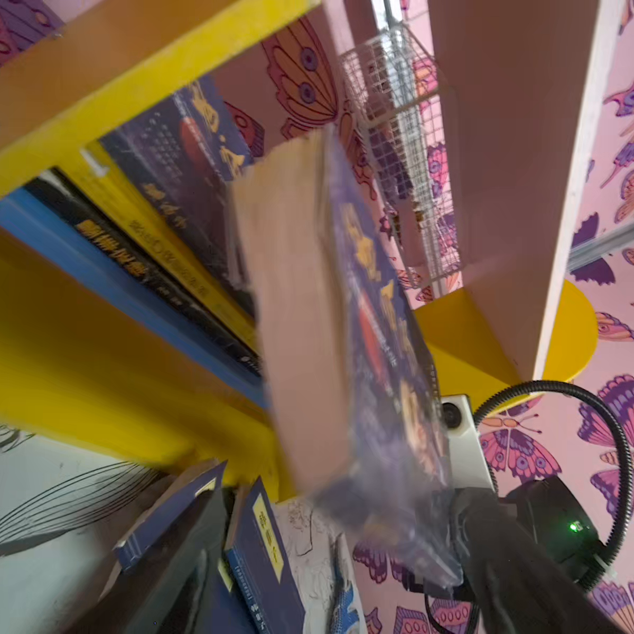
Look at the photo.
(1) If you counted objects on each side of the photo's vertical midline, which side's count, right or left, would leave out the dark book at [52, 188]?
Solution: right
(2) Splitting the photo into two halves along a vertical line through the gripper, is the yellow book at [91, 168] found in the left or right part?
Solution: left
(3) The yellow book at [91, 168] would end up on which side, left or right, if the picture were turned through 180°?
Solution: right
